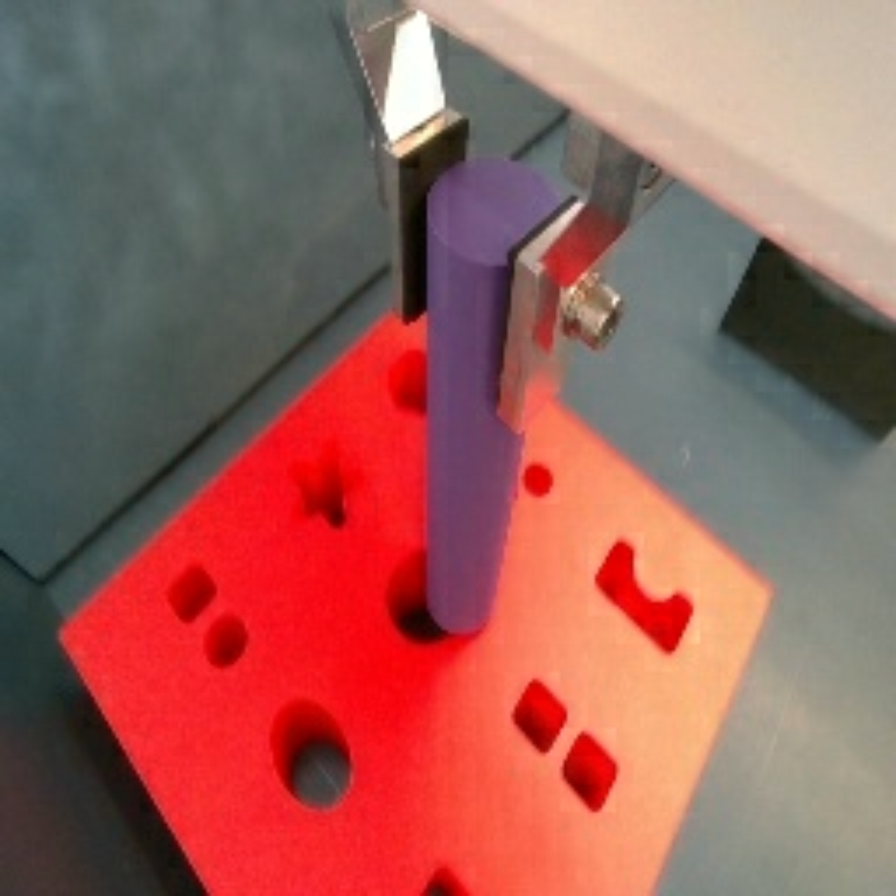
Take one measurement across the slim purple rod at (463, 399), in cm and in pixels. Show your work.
Physical size ≈ 14.9 cm
Endpoints: (432, 614), (499, 157)
Apparent size = sqrt((499 - 432)^2 + (614 - 157)^2) = 462 px
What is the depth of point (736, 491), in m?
0.345
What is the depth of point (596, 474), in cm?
28.4
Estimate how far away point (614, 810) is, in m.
0.214
